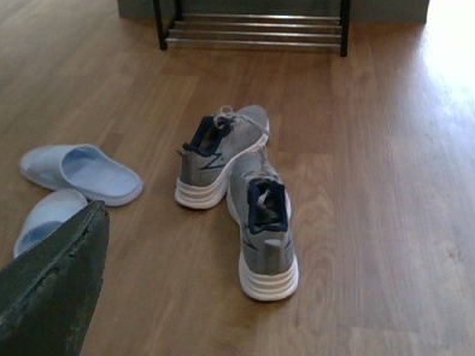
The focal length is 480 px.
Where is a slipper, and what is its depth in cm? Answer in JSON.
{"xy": [80, 168], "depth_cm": 85.6}
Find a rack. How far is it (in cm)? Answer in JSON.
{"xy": [189, 29], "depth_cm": 147.4}
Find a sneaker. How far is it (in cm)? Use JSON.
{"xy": [229, 134], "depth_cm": 82.7}
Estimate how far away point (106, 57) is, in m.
1.340
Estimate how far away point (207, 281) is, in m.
0.715
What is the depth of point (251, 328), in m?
0.652
